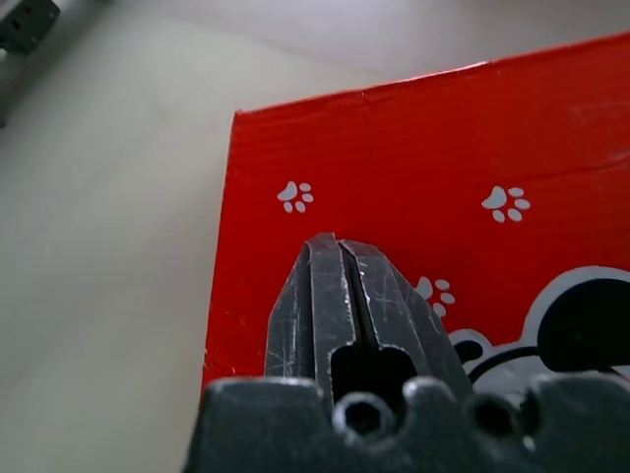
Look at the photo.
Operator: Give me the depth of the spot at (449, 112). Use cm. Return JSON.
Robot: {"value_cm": 12.0}
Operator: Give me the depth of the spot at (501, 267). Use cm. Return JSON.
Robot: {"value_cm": 10.3}
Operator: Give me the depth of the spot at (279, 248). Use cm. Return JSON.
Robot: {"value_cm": 12.5}
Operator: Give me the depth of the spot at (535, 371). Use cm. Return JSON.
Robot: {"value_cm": 9.4}
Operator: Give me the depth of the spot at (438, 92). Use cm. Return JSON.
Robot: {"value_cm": 12.3}
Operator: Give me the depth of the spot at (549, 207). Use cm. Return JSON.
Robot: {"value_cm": 10.5}
